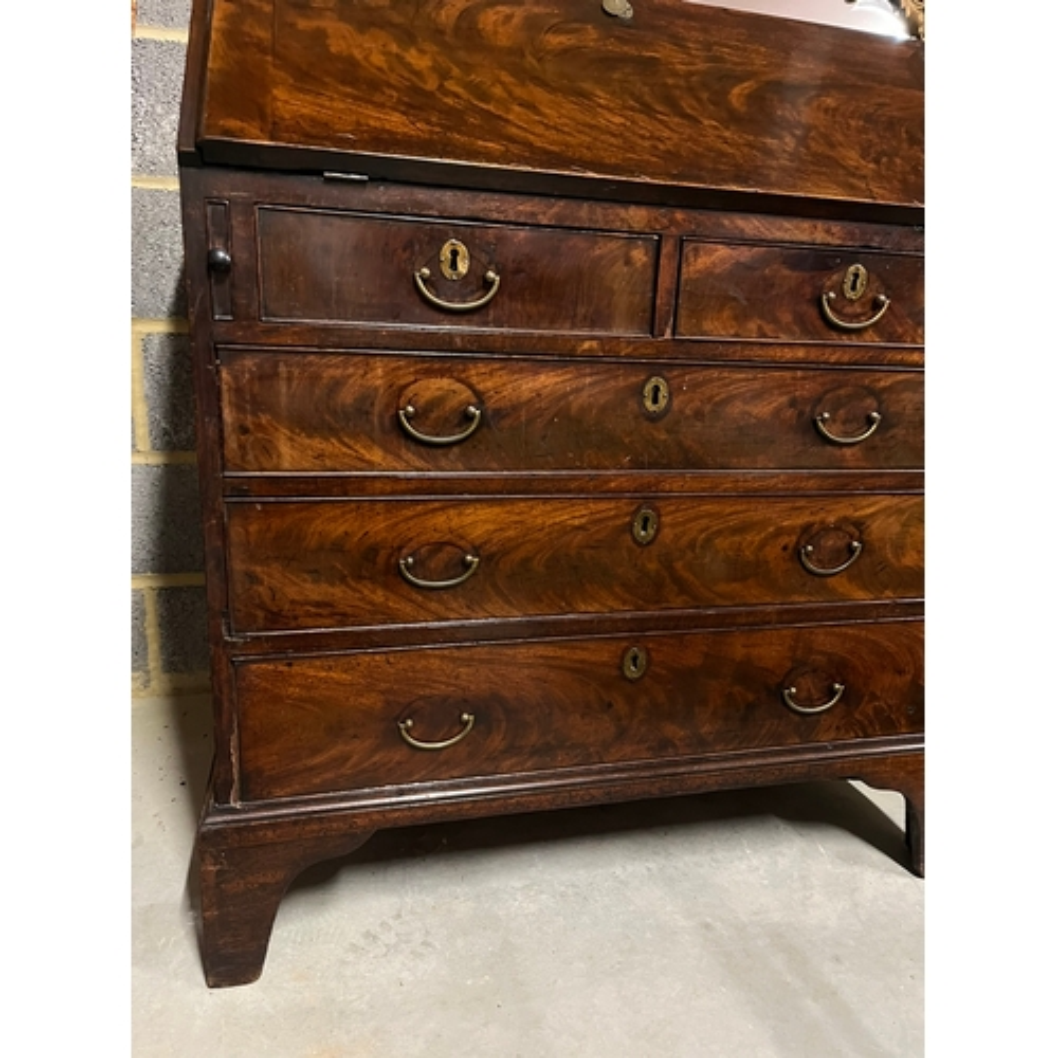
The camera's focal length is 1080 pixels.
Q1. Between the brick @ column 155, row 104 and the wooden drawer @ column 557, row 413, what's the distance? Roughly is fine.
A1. 97 cm

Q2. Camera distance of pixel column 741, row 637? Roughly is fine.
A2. 142 cm

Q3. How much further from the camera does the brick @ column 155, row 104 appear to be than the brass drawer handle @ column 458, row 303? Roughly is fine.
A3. 54 cm

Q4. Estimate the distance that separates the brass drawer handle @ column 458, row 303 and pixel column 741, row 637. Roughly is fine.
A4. 57 cm

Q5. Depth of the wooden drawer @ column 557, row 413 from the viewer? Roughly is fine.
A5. 127 cm

